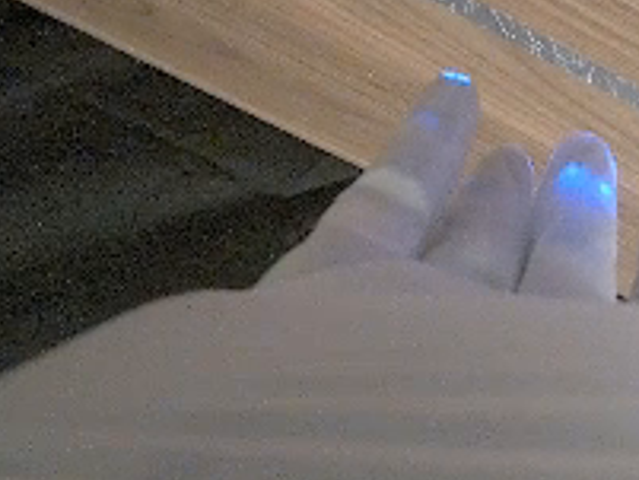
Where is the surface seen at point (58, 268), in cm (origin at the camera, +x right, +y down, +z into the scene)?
(-17.4, 1.9, 63.6)

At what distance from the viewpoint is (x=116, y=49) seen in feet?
2.21

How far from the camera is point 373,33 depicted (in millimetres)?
462

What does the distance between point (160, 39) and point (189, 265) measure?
0.16m

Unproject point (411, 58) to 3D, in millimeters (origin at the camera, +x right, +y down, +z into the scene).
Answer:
(58, -107, 463)

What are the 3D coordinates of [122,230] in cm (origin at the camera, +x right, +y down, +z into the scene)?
(-13.6, -0.7, 64.1)

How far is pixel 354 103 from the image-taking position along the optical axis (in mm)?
548

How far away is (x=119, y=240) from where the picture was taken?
25.18 inches

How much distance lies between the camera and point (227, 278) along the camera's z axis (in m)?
0.63

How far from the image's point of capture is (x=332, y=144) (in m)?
0.63

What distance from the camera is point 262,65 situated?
1.879 feet

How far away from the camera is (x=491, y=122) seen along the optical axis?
1.558 feet

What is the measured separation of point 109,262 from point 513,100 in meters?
0.34

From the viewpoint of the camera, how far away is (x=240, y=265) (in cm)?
63.0
